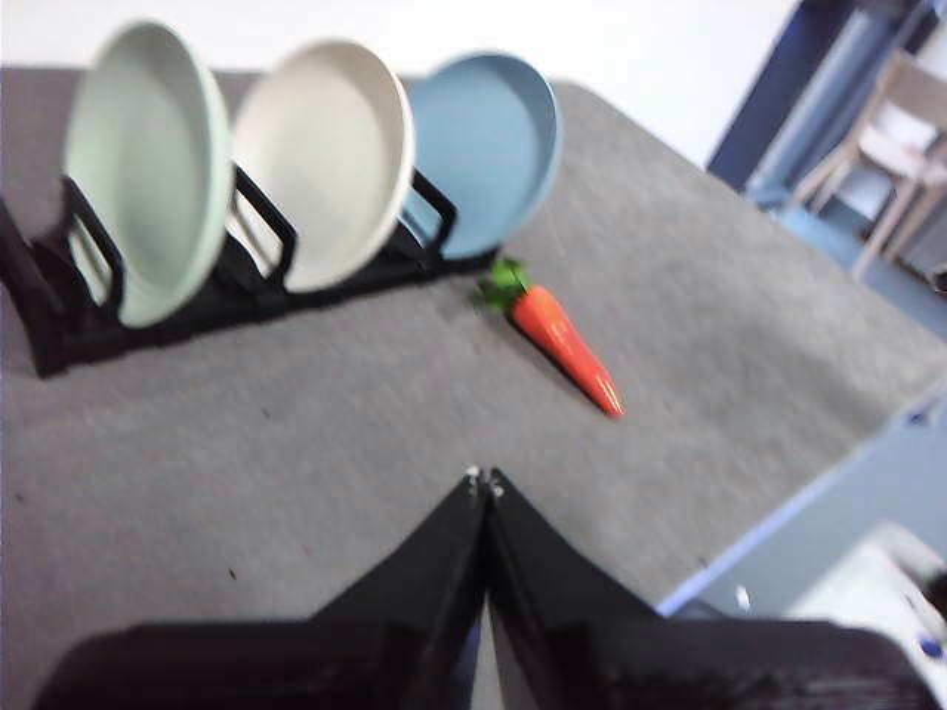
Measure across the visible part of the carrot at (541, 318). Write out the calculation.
True span ≈ 14.9 cm
Edges: (492, 274), (613, 381)
Span in pixels = √((613 − 492)² + (381 − 274)²) = 162 px
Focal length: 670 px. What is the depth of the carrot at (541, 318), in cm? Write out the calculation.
Depth = focal length × true span ÷ span in pixels = 670 × 14.9 ÷ 162 = 61.6 cm
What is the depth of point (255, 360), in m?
0.499
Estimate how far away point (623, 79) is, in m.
1.328
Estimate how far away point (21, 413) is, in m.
0.412
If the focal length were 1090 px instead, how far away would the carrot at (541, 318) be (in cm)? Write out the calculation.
Depth = focal length × true span ÷ span in pixels = 1090 × 14.9 ÷ 162 = 100.3 cm
